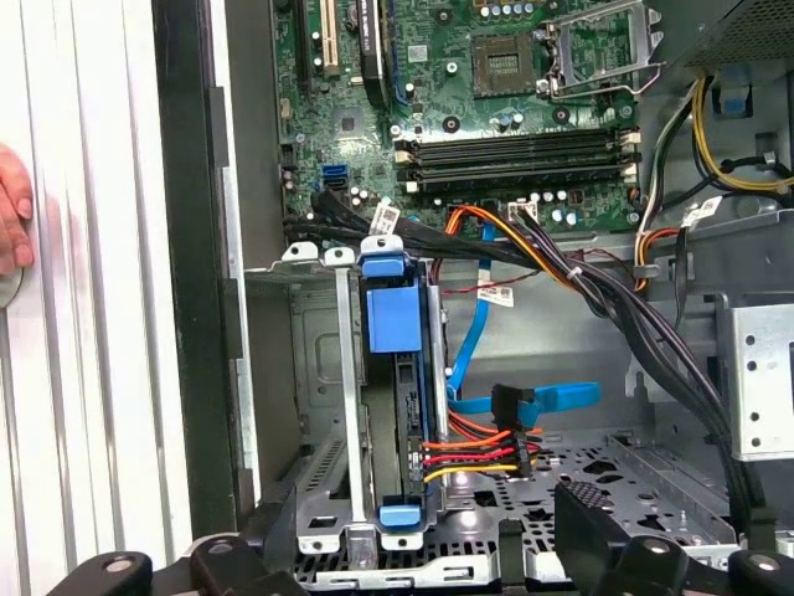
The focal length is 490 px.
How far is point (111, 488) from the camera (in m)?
0.375
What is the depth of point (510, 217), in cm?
31.5
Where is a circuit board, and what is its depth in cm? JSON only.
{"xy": [462, 81], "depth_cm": 33.8}
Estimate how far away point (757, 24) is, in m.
0.255
